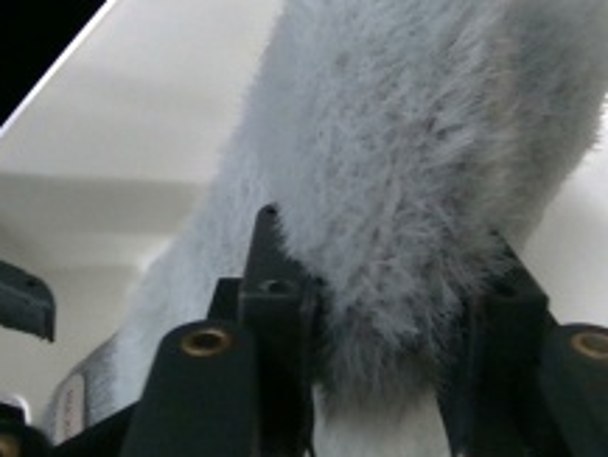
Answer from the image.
**Question:** Which is further into the scene, the mitten @ x=413, y=116 or point x=231, y=40?
**Answer:** Point x=231, y=40

**Question:** What's the extra depth of point x=191, y=105 beyond point x=374, y=15?
**Answer:** Approximately 144 millimeters

**Question:** Find the difference in distance from the camera, point x=51, y=278 versus point x=469, y=357.
**Answer:** Approximately 188 millimeters

**Question:** camera to point x=7, y=135 distance pls
**Answer:** Approximately 211 millimeters

**Question:** Guess how far point x=511, y=315 is from the lens.
**Answer:** Approximately 76 millimeters

